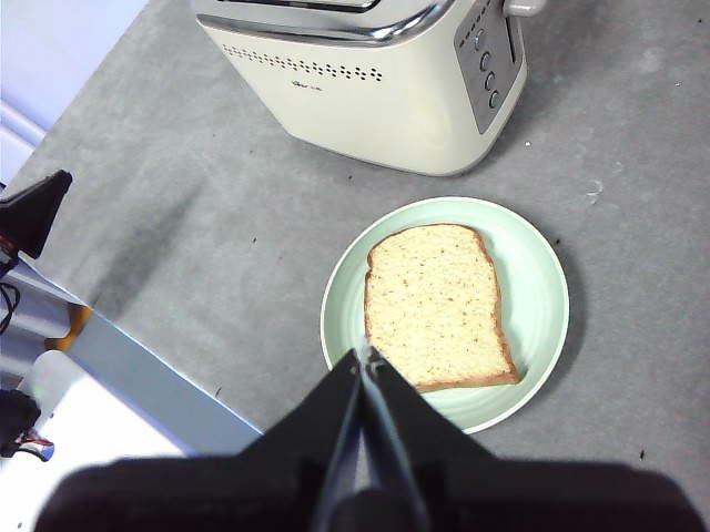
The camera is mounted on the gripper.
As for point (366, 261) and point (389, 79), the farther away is point (366, 261).
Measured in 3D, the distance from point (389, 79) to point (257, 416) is 12.0 inches.
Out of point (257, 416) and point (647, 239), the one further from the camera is point (257, 416).
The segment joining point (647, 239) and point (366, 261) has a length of 8.8 inches.
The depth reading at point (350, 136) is 18.4 inches.
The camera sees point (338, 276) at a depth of 17.4 inches.
